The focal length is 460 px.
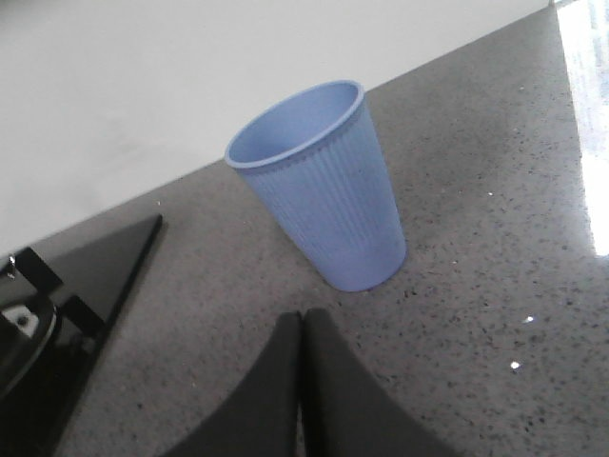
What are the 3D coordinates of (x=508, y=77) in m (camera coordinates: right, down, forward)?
(0.179, -0.126, 0.420)

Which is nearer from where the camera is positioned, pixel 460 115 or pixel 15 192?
pixel 460 115

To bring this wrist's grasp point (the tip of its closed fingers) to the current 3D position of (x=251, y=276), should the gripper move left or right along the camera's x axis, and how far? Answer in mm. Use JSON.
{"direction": "left", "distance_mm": 43}

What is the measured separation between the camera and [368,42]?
523 millimetres

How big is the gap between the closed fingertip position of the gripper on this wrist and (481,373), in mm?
122

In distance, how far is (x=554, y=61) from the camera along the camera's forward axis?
1.331ft

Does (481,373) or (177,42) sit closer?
(481,373)

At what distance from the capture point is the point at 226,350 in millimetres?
294

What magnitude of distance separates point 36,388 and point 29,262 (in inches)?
5.15

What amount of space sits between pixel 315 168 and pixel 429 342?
0.10 meters

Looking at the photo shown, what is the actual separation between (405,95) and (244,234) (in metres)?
0.23

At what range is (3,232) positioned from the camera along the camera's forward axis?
25.25 inches

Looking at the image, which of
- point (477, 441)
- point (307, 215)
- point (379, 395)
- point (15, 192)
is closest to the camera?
point (379, 395)

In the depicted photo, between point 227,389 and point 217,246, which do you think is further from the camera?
point 217,246

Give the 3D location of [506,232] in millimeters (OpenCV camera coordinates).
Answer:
(113, 8, 268)

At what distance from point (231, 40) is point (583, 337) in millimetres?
454

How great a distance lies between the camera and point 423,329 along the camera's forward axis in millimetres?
239

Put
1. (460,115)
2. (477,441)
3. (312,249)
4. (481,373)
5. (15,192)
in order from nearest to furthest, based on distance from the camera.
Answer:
(477,441)
(481,373)
(312,249)
(460,115)
(15,192)

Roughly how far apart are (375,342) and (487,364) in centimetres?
5.8

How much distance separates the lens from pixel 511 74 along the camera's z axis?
42.2 cm

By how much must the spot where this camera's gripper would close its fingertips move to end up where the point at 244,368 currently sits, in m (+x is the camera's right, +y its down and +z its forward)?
(-0.038, 0.056, 0.157)

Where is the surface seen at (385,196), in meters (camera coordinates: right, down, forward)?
(0.043, -0.012, 0.256)

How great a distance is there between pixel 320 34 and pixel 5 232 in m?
0.50

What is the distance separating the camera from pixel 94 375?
337 mm

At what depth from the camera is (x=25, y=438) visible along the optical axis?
11.96 inches

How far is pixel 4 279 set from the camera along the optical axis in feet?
1.35

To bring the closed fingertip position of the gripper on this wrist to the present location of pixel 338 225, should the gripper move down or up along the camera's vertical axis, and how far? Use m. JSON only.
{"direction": "up", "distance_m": 0.028}
